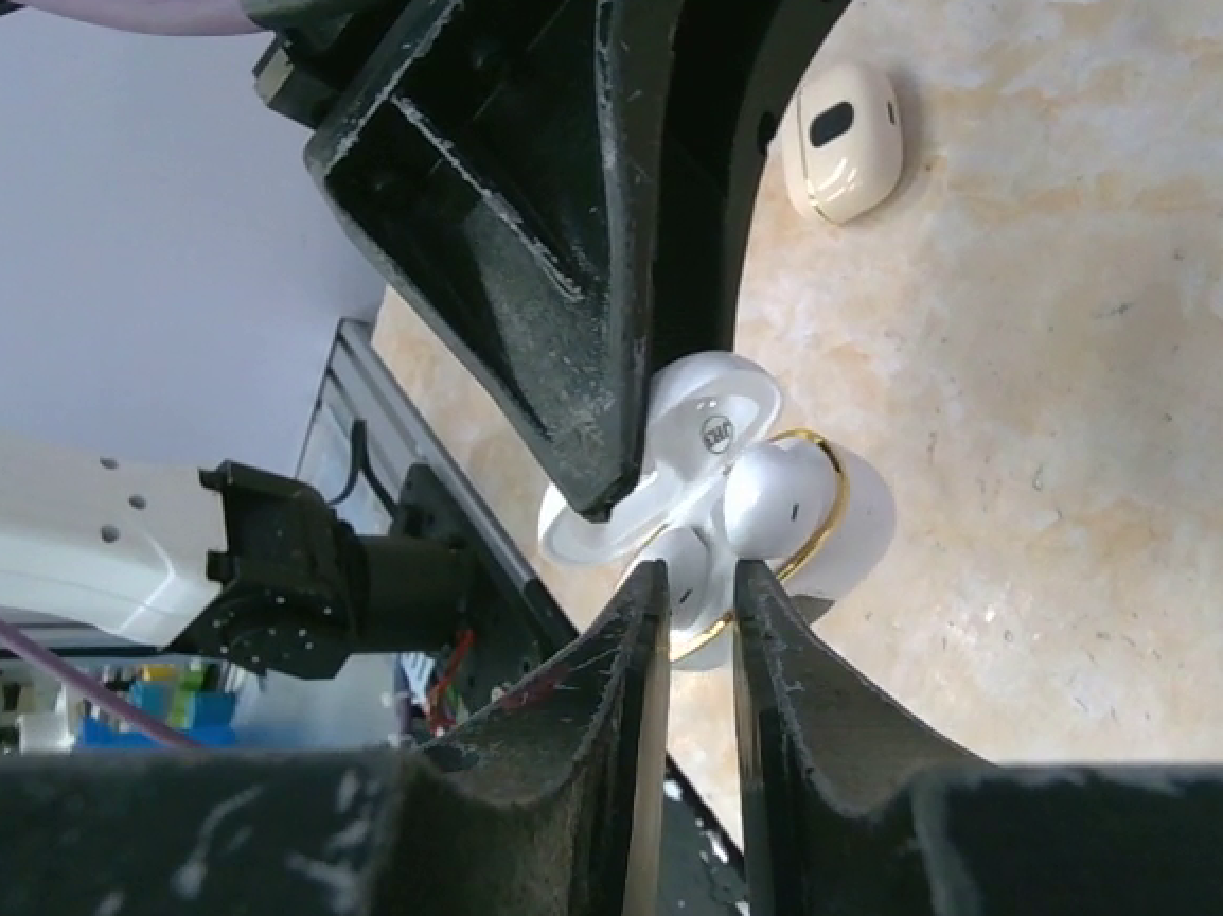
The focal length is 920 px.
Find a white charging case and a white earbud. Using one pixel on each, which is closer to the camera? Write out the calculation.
White charging case: at (842, 124), depth ≈ 30.8 cm
White earbud: at (781, 480), depth ≈ 14.5 cm
Compare the depths: 14.5 < 30.8
Answer: white earbud
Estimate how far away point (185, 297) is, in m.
0.65
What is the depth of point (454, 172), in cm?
16.3
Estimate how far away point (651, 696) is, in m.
0.10
